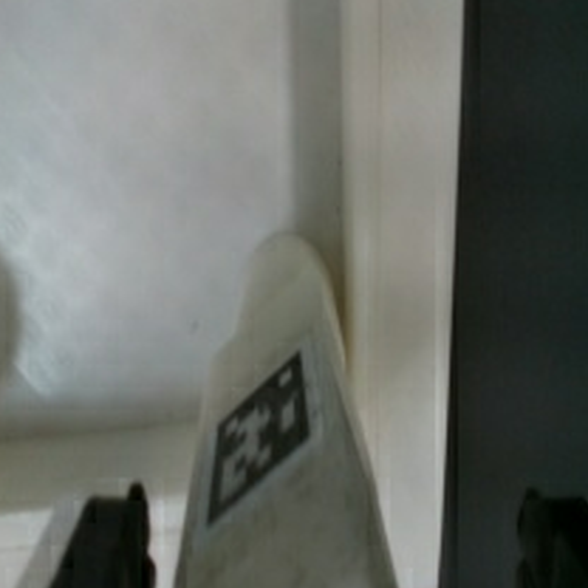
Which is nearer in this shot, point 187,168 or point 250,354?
point 250,354

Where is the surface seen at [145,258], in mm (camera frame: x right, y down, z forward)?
(-47, -6, 143)

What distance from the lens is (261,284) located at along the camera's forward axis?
13.0 centimetres

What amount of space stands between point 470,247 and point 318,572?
109 millimetres

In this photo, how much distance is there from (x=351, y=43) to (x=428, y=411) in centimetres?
6.1

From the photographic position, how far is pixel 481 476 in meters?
0.165

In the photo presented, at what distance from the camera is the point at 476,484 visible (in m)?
0.166

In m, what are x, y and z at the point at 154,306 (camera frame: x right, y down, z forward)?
(-0.045, 0.002, 0.145)

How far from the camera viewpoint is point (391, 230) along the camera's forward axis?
11.7 cm

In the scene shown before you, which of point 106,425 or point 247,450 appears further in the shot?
point 106,425

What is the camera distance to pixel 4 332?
5.71 inches

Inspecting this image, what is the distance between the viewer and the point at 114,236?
0.141 m

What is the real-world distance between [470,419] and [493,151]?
54 mm

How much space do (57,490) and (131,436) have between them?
2.3cm

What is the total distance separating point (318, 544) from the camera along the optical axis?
6.3 centimetres

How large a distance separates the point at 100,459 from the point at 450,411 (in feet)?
0.389

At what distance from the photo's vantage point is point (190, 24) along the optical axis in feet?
0.429

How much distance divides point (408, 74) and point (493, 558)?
11.8 cm

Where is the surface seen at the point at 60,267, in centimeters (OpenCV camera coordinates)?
(-7.3, -0.5, 14.2)

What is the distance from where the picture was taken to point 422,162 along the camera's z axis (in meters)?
0.114

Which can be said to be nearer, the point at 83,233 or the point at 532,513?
the point at 532,513

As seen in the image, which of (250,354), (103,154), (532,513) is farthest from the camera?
(103,154)

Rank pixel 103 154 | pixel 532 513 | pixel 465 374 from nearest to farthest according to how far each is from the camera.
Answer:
pixel 532 513 → pixel 103 154 → pixel 465 374
